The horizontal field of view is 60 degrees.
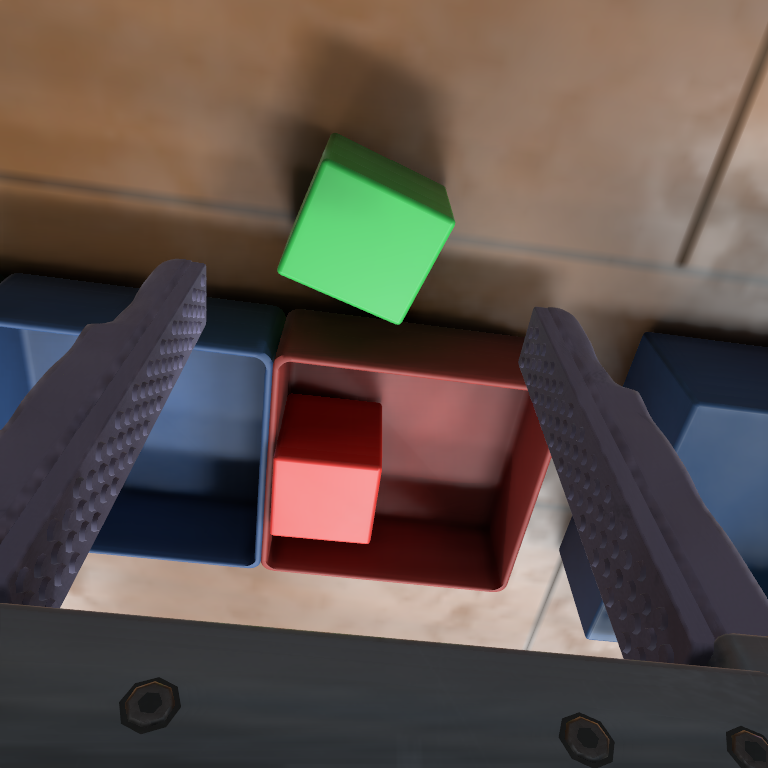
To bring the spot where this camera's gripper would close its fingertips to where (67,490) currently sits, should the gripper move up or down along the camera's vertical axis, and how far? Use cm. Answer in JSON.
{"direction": "down", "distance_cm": 3.2}

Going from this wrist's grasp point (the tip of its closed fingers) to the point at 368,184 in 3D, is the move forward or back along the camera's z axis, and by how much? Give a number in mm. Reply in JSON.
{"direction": "forward", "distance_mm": 52}

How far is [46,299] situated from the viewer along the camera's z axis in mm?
265

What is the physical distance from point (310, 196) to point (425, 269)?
0.047 m

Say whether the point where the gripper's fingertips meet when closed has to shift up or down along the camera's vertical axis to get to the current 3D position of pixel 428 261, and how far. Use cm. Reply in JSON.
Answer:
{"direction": "up", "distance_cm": 2.6}

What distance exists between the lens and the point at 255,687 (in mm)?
57

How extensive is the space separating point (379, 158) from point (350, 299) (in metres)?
0.056

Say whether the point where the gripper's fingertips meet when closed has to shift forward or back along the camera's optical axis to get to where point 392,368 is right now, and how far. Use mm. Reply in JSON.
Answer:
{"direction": "forward", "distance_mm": 90}

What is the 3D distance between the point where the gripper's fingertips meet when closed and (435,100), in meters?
0.122

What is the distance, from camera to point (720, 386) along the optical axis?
26.2 cm

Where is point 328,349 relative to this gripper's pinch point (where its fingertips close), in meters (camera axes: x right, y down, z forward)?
(-0.018, 0.004, 0.096)

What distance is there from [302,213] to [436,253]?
48 mm

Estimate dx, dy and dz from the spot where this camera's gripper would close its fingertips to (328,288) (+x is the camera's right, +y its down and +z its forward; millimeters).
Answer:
(-16, -17, 72)

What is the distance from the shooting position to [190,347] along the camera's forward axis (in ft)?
0.496

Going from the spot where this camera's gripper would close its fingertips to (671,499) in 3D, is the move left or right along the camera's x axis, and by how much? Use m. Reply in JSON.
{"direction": "right", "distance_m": 0.049}

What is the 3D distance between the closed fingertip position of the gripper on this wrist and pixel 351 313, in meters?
0.128

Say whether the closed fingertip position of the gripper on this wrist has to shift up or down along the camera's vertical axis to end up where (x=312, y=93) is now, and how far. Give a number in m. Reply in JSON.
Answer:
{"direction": "up", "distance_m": 0.091}

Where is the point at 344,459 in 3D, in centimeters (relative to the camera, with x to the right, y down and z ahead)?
(-1.6, 3.1, 27.3)

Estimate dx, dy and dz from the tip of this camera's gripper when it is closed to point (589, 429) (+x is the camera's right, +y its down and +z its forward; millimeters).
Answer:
(42, 26, -46)

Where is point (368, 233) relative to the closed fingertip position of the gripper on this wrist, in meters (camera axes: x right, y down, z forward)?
(-0.002, -0.035, 0.061)
